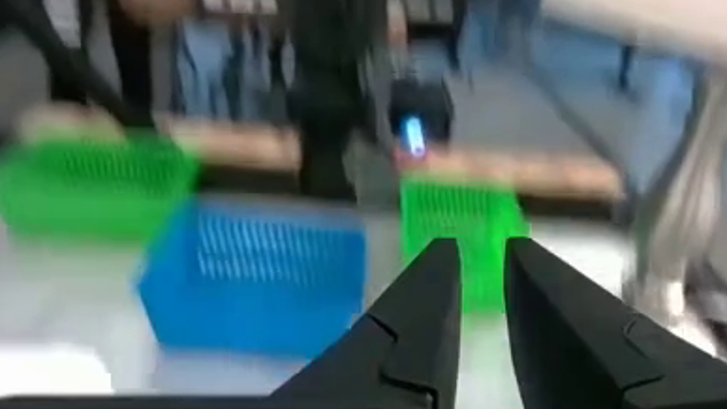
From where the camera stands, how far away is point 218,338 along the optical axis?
1.479 feet

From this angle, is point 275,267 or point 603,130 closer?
point 275,267

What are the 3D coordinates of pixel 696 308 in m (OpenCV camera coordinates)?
(0.308, 0.098, 0.542)

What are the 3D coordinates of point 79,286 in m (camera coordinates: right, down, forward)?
(-0.220, 0.063, 0.516)

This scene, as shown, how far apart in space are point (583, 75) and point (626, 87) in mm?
355

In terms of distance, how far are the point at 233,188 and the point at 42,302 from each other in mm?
227

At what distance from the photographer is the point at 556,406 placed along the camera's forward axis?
0.256ft

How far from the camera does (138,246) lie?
22.54 inches

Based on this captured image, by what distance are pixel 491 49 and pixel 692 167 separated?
4188mm

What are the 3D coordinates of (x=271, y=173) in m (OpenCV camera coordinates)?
(-0.098, -0.035, 0.691)

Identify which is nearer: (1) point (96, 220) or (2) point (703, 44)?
(2) point (703, 44)

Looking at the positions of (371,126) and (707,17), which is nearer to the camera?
(707,17)

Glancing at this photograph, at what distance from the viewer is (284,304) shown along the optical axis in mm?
430

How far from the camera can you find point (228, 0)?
0.414m

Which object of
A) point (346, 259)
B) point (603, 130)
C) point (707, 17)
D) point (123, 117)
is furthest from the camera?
point (603, 130)

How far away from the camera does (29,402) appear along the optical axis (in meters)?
0.038

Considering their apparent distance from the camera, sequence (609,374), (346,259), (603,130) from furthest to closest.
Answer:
1. (603,130)
2. (346,259)
3. (609,374)

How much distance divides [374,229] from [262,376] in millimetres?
229

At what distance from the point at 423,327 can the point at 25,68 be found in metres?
0.720

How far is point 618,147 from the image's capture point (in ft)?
10.903

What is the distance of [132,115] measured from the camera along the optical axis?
653 mm

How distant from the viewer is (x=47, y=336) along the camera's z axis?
1.513 feet
